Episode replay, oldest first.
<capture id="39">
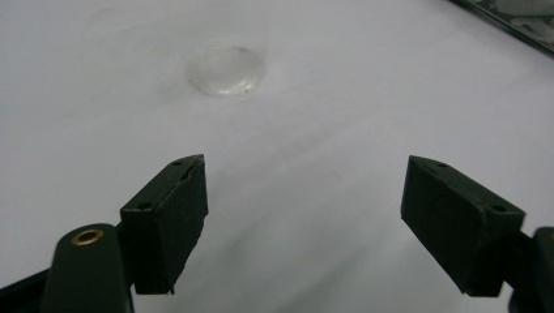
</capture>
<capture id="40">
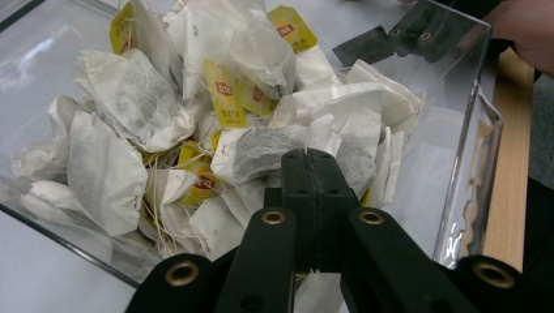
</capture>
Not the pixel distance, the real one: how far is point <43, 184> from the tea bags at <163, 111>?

Around 0.065 m, point to point.

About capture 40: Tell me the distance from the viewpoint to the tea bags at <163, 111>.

0.129 m, roughly.

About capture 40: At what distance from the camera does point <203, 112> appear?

0.140 m.

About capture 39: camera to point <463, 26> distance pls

About 0.222 m.

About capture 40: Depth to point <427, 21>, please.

I'd estimate 0.175 m.

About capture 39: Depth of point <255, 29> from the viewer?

Roughly 0.207 m.

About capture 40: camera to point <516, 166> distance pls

0.226 m.

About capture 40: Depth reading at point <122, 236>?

That's 0.123 m.

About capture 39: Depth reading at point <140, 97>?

About 0.166 m from the camera.

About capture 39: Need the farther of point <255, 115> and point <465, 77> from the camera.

It's point <465, 77>.

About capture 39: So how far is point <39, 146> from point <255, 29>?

roughly 0.152 m

